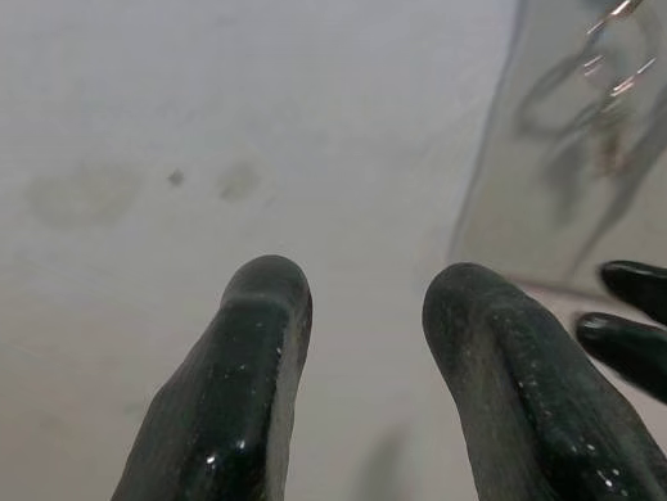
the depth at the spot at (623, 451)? ~5.8 cm
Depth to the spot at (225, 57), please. ~30.8 cm
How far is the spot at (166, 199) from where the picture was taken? ~33.9 cm
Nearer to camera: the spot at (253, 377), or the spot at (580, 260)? the spot at (253, 377)
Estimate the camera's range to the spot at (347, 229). ~34.1 cm
